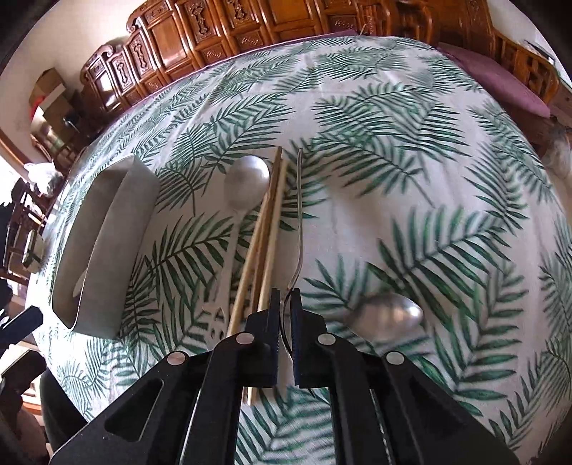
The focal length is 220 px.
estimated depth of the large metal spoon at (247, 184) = 18cm.
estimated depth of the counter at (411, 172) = 15cm.
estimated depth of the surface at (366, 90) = 22cm.
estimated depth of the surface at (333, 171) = 17cm.
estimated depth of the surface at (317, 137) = 20cm.
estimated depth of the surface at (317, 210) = 16cm.
